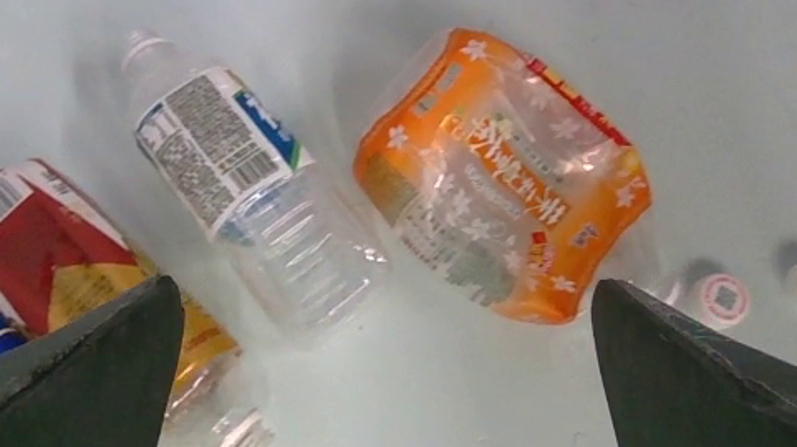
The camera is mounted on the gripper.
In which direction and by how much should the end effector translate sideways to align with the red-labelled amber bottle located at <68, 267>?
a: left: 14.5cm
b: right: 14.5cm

a

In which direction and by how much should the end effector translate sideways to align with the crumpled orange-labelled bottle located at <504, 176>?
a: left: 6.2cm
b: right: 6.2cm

b

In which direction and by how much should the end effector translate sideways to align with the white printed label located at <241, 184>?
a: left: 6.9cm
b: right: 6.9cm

a

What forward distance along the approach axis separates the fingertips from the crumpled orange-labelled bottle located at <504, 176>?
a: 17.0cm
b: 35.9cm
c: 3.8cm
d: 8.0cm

a

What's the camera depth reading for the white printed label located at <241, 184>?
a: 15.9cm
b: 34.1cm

b

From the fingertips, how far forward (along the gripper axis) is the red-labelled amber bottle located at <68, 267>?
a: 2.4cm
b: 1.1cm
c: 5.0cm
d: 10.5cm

d

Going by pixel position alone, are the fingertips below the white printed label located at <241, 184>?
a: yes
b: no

a

